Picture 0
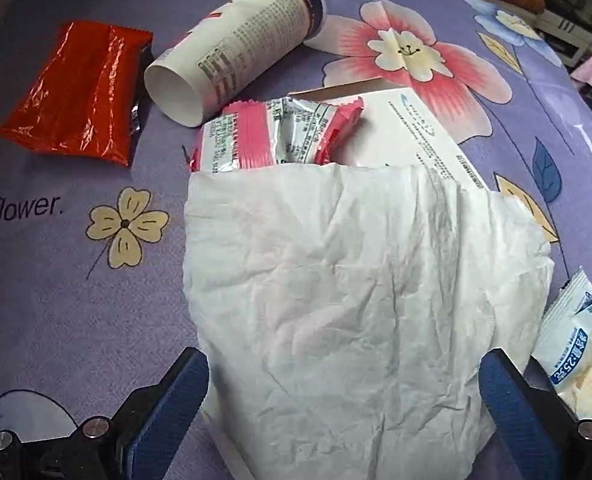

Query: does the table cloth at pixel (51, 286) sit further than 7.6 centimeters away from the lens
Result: Yes
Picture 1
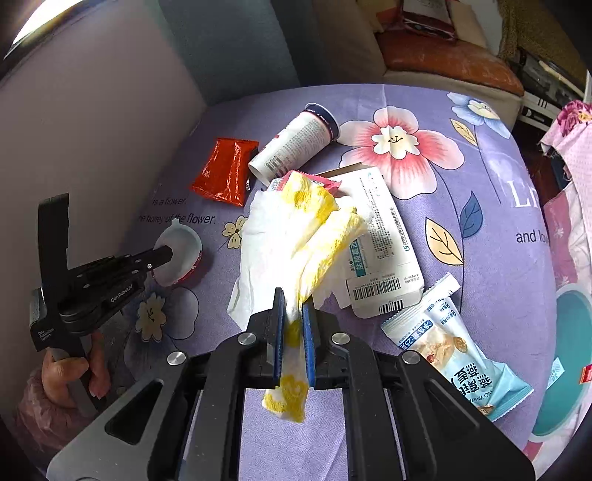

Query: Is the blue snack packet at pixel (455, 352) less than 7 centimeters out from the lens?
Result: No
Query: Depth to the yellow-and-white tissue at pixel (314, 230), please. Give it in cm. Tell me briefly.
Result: I'd say 12.3 centimeters.
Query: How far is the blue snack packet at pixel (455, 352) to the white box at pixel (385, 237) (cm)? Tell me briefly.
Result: Straight line: 10.8 centimeters.
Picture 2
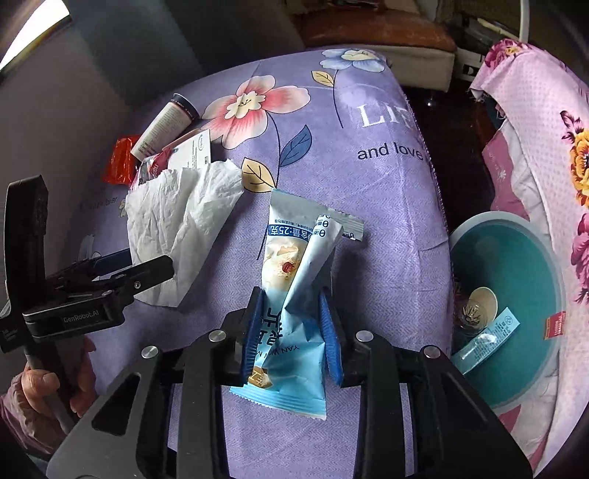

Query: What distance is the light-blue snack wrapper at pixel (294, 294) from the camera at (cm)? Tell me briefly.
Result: It's roughly 10.7 centimeters from the lens.
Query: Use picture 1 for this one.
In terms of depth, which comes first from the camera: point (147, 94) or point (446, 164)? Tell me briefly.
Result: Point (446, 164).
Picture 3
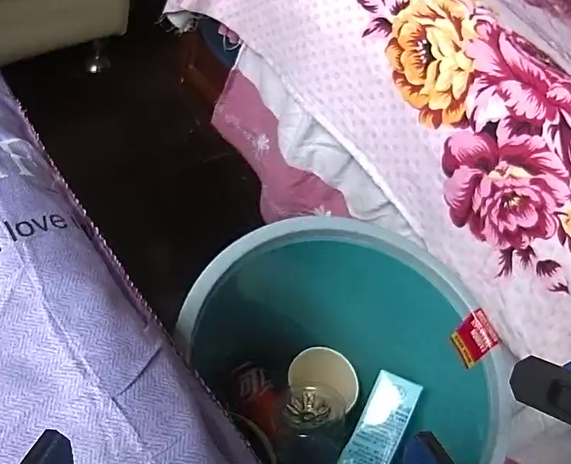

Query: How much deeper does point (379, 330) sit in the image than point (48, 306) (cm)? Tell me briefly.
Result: The gap is 21.6 centimeters.
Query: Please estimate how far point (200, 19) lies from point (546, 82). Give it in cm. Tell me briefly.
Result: About 48.2 centimeters, straight-line.
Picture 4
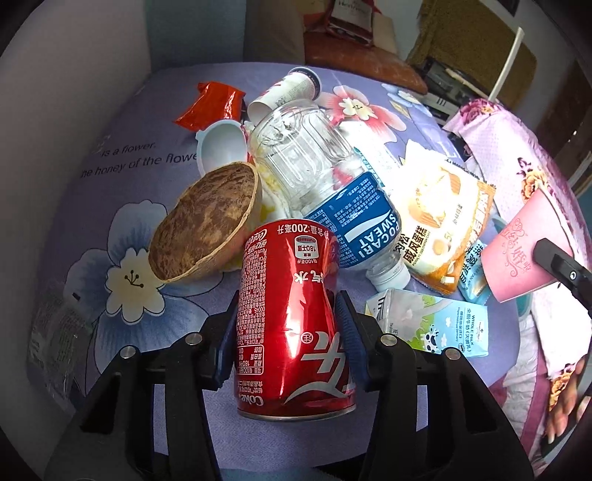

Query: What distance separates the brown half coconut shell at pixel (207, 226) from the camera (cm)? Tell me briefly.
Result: Roughly 17.9 centimeters.
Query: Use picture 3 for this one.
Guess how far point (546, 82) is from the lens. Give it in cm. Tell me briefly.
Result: I'd estimate 34.5 centimeters.
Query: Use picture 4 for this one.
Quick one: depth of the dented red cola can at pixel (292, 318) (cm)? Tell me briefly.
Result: 8.6 centimeters.
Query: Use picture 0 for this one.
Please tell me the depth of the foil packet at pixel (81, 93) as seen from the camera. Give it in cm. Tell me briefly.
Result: That's 16.1 centimeters.
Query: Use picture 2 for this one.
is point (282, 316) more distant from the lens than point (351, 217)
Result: No
